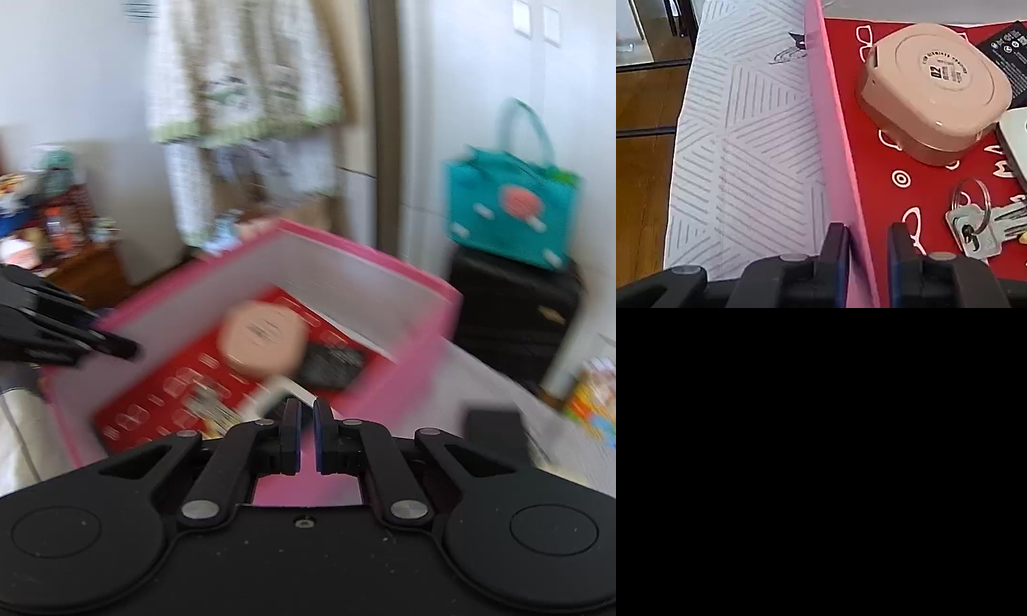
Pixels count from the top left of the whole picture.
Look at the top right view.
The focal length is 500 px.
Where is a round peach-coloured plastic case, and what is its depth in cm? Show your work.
Pixel: (933, 93)
Edges: (877, 41), (981, 138)
Span in pixels = sqrt((981 - 877)**2 + (138 - 41)**2) = 142 px
Physical span ~ 7.4 cm
Distance = focal length * physical span / span in pixels = 500 * 7.4 / 142 = 26.1 cm
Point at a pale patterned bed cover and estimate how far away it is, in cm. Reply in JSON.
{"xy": [737, 133], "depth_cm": 28.3}
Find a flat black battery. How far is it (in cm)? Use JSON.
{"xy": [1023, 60], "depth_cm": 31.0}
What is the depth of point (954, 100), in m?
0.251
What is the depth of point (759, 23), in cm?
35.2
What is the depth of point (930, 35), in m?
0.277
